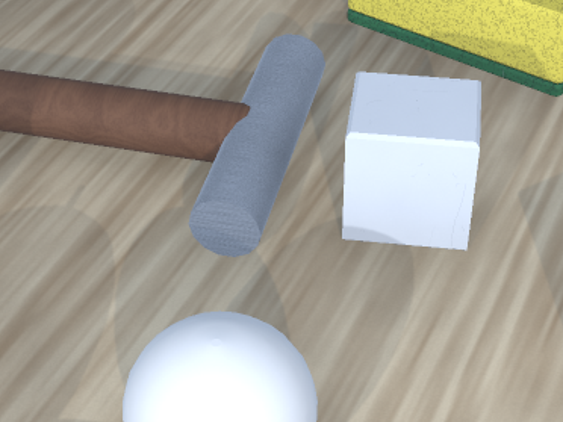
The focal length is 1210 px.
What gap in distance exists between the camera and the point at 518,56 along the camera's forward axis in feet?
1.69

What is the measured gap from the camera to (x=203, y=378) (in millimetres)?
328

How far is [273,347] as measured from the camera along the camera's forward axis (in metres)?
0.34

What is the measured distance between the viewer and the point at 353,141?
0.42 meters

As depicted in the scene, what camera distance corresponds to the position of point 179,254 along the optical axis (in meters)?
0.44

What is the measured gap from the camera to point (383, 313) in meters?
0.42

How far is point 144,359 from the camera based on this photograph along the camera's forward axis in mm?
343
